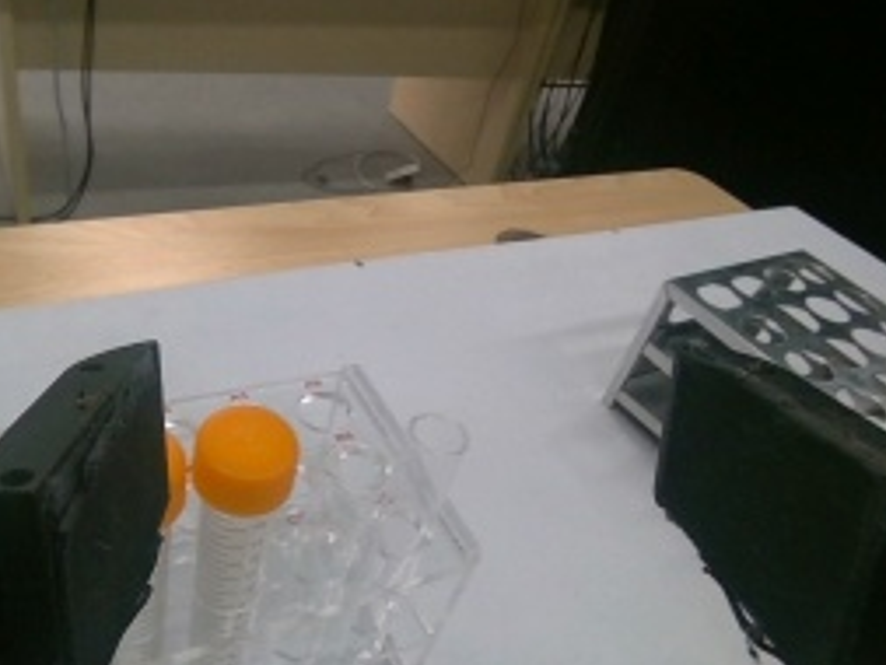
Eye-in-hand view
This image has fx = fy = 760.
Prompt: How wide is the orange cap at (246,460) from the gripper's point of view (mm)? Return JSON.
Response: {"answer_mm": 19}

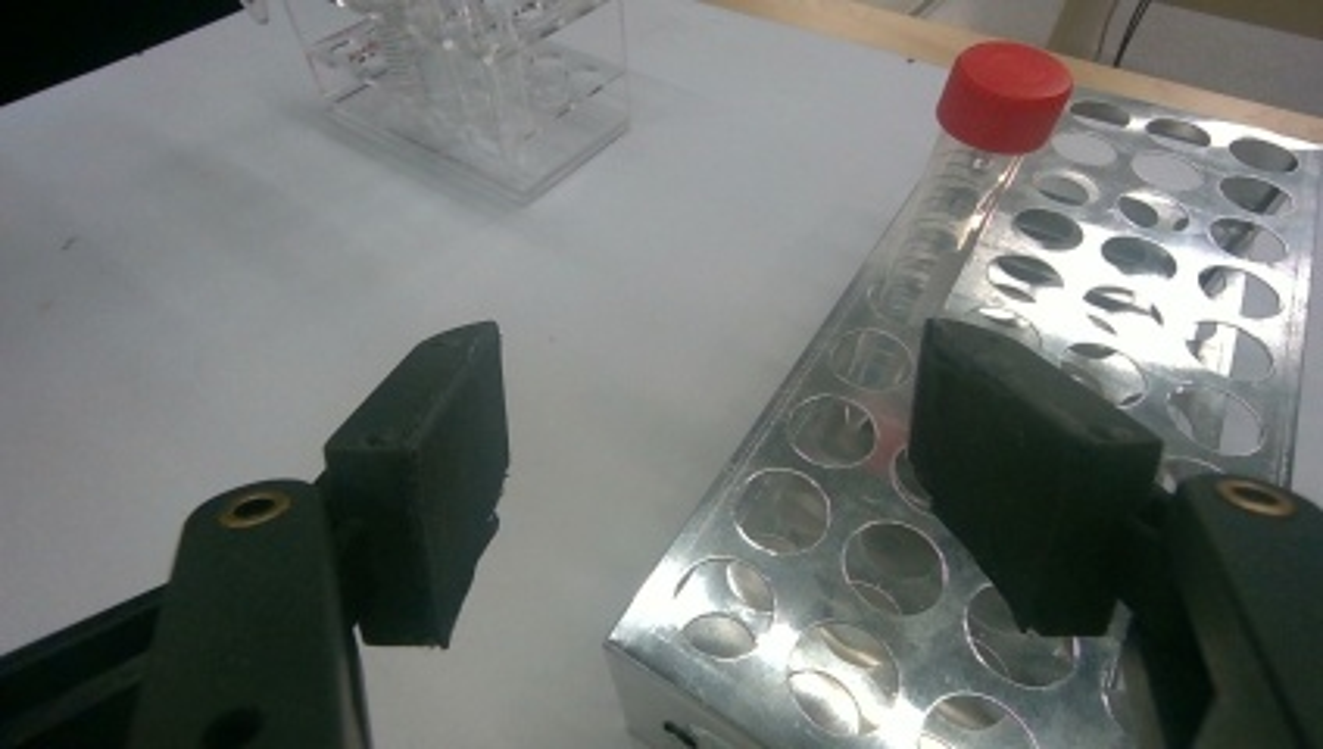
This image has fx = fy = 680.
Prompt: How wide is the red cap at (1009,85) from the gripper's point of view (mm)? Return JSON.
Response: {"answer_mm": 20}

